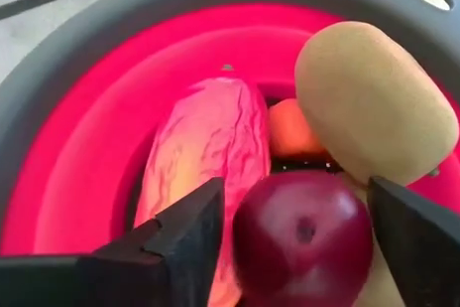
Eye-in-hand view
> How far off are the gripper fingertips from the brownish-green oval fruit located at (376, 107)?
Approx. 4.0 cm
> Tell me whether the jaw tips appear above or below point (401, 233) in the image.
Above
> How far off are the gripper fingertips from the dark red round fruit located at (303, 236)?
Approx. 2.2 cm
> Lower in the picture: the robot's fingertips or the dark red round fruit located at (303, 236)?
The dark red round fruit located at (303, 236)
